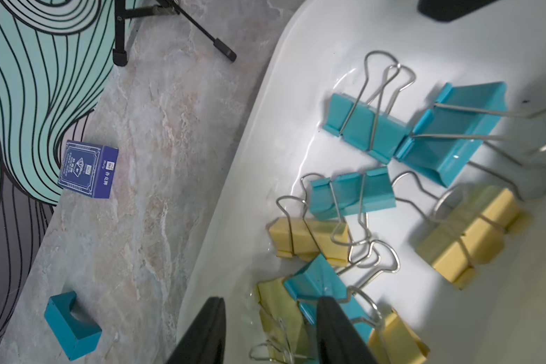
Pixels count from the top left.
Relative to the hand, does the tripod near <142, 9> fall on the left or right?
Answer: left
Relative to the hand, does the teal clip near <316, 282> fall on the left or right?
Answer: right
Robot self-check: advance 20 mm in gripper direction; still short of the teal clip near <316, 282>? (Y/N)
Answer: Y
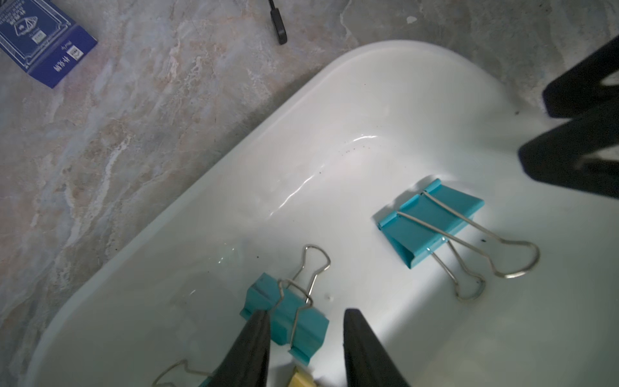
Relative to the hand, does the teal clip near <285, 318> fall on the left or right?
Answer: left
Robot self-check: advance 10 mm in gripper direction; still short of the teal clip near <285, 318>? (Y/N)
Answer: Y
